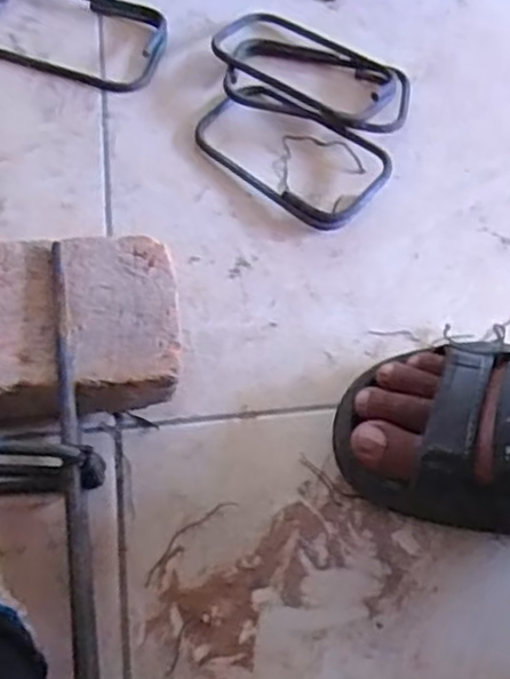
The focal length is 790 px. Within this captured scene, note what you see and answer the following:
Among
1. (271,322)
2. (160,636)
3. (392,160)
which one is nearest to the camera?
(160,636)

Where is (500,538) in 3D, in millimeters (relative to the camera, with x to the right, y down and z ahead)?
(145, 118, 459)

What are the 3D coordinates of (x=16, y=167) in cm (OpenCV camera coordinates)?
(-17.0, -12.3, 57.1)

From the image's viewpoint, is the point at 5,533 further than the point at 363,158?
No

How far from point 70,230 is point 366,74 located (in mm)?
265

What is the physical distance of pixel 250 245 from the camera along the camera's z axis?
1.809 feet

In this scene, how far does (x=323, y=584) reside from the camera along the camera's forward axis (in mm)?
448

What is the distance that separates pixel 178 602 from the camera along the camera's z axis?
0.442 m

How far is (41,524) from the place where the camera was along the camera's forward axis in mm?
461

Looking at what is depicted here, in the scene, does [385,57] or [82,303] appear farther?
[385,57]

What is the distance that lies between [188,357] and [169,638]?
0.173 metres

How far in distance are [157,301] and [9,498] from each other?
0.473 feet

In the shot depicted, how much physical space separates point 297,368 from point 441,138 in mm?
225

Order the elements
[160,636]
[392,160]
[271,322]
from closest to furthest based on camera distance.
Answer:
[160,636] < [271,322] < [392,160]

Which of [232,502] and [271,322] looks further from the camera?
[271,322]

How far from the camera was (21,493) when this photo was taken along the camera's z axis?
46.5 centimetres

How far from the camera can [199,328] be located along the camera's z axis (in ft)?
1.710

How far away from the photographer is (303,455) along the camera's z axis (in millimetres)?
480

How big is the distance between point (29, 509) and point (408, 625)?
0.751 feet

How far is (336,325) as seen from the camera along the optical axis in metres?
0.528

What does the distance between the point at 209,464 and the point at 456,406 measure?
0.152 meters

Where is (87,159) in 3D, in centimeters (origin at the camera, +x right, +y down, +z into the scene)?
(-12.2, -13.1, 58.1)

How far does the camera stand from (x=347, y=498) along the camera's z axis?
0.472 m
